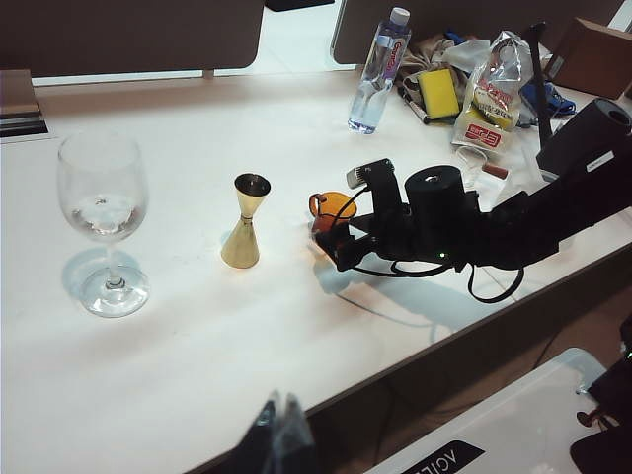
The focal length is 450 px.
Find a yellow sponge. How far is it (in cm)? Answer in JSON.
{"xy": [435, 83], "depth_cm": 101.6}
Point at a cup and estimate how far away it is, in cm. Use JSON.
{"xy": [326, 204], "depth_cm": 65.5}
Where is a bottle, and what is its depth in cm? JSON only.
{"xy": [391, 37], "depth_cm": 80.0}
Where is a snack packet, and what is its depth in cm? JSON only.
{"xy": [488, 118], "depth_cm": 94.8}
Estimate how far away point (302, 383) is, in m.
0.506
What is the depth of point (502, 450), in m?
0.516
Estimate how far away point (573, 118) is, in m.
0.884
